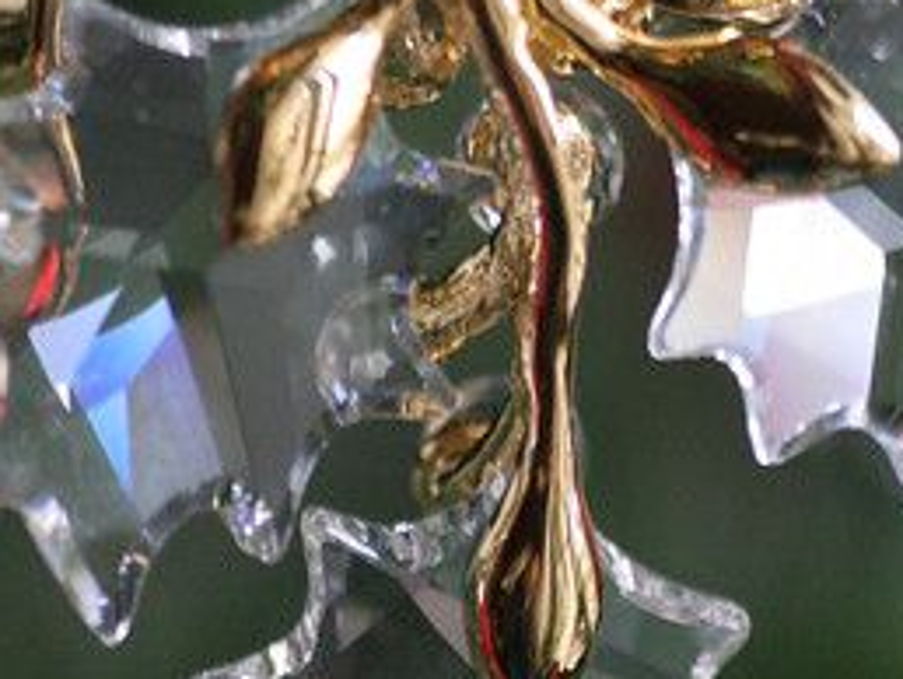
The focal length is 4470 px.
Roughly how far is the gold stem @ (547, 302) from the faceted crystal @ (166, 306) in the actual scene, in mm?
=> 17mm.
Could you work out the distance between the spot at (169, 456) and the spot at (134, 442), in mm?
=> 2mm.
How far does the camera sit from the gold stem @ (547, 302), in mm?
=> 198mm.
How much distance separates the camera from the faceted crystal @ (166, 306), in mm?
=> 193mm.
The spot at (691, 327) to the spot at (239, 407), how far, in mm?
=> 20mm.
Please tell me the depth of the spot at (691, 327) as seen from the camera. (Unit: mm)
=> 198mm.
